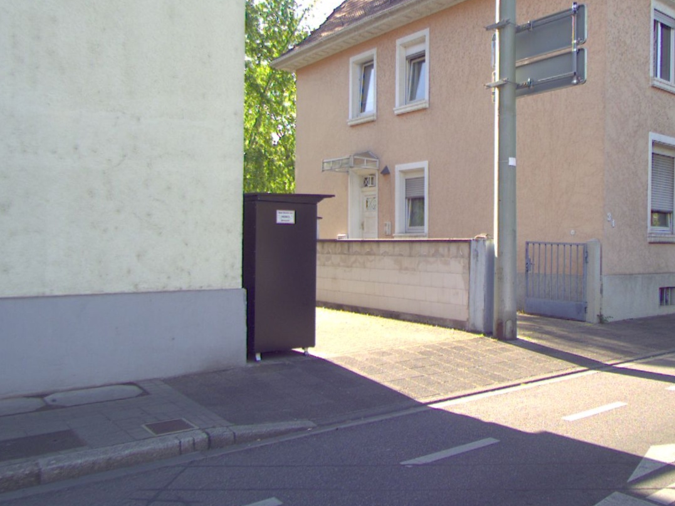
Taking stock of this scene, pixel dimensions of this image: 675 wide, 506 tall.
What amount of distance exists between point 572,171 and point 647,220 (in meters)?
2.00

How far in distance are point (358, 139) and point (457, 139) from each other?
13.4 feet

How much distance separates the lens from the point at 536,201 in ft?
42.8

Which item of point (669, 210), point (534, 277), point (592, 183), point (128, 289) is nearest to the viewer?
point (128, 289)

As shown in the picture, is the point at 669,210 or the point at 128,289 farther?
the point at 669,210

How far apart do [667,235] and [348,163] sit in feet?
27.1

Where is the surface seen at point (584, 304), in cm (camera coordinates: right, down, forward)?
(479, 97, 1166)

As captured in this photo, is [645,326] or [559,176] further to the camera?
[559,176]

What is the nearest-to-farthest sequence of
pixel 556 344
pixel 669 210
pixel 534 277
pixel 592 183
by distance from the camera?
pixel 556 344 → pixel 592 183 → pixel 534 277 → pixel 669 210

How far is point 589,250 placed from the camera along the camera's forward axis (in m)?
11.6

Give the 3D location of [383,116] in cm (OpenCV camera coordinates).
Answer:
(129, -368, 1731)

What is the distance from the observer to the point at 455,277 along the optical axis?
33.7ft

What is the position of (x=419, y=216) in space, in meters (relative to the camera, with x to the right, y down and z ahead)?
(2.25, -0.95, 16.73)

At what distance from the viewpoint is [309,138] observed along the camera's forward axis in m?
20.5

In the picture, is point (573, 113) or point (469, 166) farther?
point (469, 166)

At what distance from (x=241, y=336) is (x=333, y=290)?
605 centimetres

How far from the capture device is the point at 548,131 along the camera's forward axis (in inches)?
501

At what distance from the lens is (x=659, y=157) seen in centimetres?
1311

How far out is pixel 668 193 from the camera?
13.4 metres

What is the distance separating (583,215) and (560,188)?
78cm

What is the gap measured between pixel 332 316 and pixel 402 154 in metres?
6.60

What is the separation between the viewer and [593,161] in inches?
468

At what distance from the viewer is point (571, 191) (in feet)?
40.3
